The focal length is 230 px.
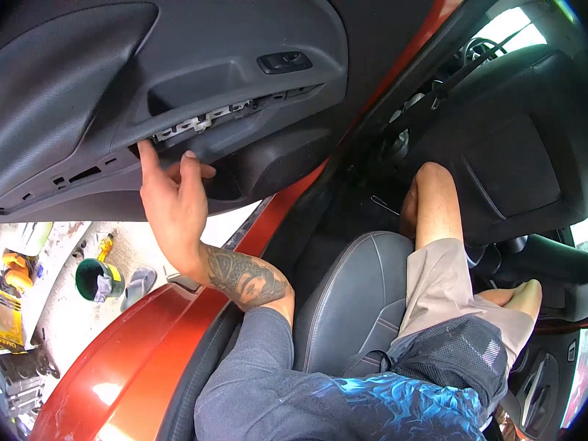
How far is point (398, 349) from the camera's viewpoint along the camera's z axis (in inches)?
13.87

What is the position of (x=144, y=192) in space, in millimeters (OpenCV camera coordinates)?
(-143, -27, 181)

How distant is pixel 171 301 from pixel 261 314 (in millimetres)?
190

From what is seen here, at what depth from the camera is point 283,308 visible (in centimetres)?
34.3

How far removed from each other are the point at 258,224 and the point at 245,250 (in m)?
0.090

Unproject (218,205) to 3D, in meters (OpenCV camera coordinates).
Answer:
(-0.166, -0.032, 0.474)

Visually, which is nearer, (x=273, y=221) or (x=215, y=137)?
(x=215, y=137)

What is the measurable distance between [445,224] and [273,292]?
36.4 centimetres

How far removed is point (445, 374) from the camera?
0.227 metres

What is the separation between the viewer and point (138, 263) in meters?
0.824

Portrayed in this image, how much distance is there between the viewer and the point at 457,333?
27.4 centimetres

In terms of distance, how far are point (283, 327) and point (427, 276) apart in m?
0.290

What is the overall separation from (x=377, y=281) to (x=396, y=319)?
0.337 feet

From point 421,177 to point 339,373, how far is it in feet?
1.495

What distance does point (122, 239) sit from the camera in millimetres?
815

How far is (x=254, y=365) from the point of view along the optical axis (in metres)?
0.216

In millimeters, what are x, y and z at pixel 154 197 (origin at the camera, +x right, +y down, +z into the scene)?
(-129, -21, 179)

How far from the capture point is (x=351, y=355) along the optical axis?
35.2cm

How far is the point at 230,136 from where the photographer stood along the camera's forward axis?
0.258m
